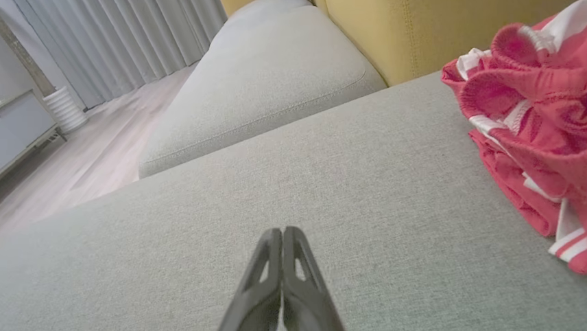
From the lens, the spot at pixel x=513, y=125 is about 9.0 in away.
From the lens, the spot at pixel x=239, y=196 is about 13.8 in away.
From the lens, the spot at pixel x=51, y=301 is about 12.6 in away.
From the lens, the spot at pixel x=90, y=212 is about 19.0 in away.
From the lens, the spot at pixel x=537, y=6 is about 21.2 in away.
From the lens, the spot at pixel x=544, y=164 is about 7.6 in away.
